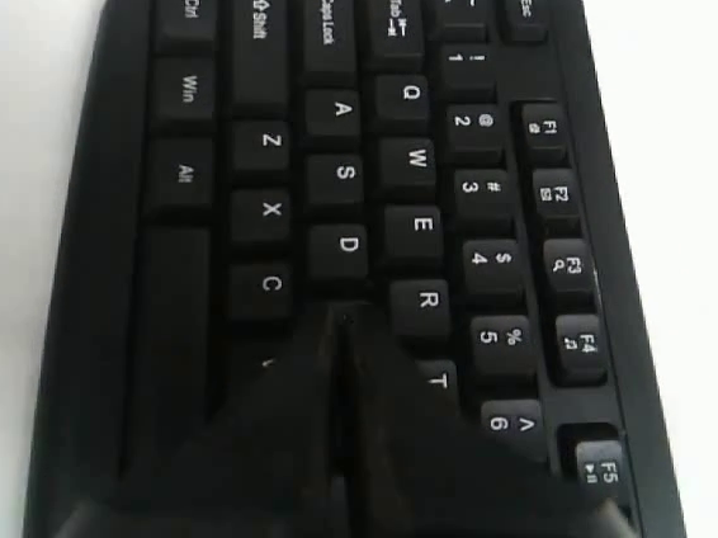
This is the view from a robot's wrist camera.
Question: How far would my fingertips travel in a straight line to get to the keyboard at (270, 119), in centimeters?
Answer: 7.4 cm

